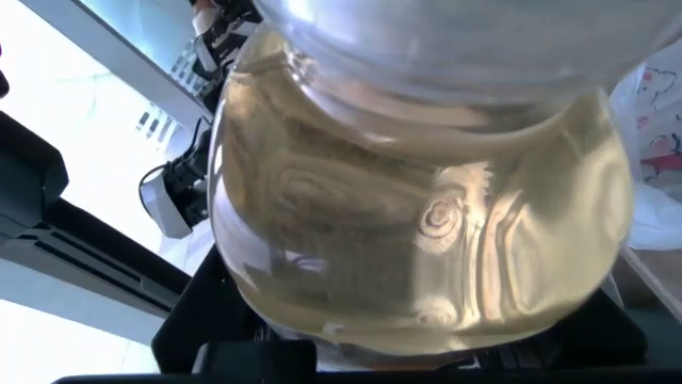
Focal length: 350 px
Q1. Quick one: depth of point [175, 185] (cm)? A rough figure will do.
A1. The camera is 57 centimeters from point [175, 185].

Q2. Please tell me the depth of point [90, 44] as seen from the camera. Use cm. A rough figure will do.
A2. 190 centimeters, roughly.

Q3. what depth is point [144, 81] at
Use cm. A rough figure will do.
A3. It's roughly 210 centimeters from the lens.

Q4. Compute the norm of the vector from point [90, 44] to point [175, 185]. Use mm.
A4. Close to 1911 millimeters.

